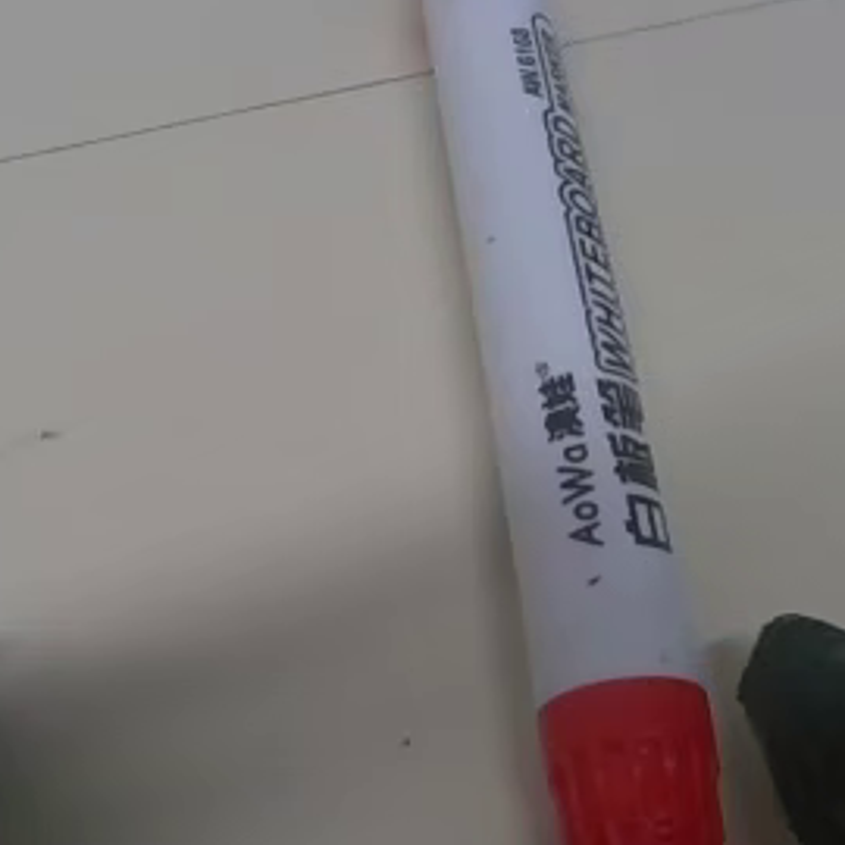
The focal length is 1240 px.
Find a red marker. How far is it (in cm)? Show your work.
Pixel: (624, 705)
Opposite edges: (511, 535), (661, 505)
Size in the image = √((661 − 511)² + (535 − 505)²) = 153 px
True size ≈ 1.3 cm
Depth = focal length × true size / size in the image = 1240 × 1.3 / 153 = 10.5 cm
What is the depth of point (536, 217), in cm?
12.2
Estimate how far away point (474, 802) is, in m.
0.106
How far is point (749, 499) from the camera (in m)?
0.122
